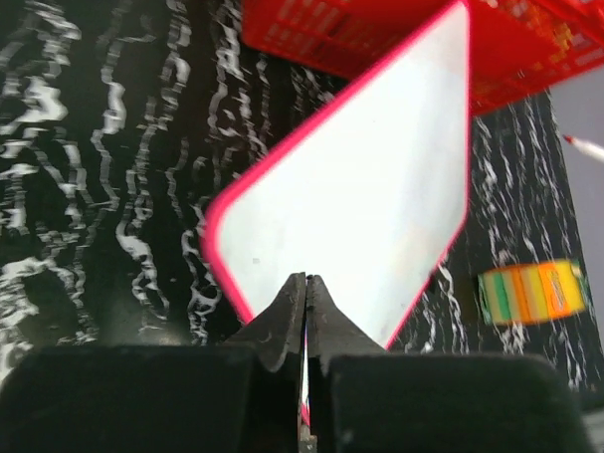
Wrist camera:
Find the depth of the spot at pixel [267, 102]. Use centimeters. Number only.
43.8
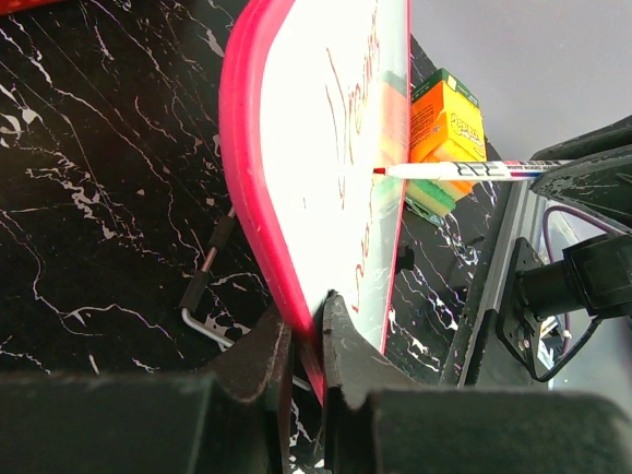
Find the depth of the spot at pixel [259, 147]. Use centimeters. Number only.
8.0
